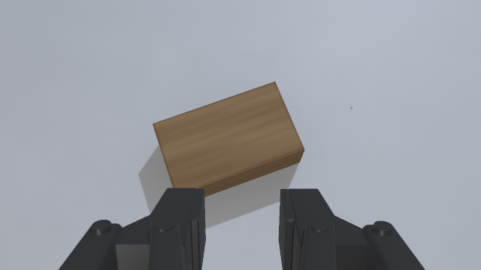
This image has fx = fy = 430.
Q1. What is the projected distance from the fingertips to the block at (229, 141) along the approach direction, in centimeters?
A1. 5.3 centimeters

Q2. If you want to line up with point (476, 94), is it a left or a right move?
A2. right

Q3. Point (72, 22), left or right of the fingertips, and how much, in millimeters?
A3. left 89 millimeters

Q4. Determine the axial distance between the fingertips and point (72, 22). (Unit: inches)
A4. 4.6 inches

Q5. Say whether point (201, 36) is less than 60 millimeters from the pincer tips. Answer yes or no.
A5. no

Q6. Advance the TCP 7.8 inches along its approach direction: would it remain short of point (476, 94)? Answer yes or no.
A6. no

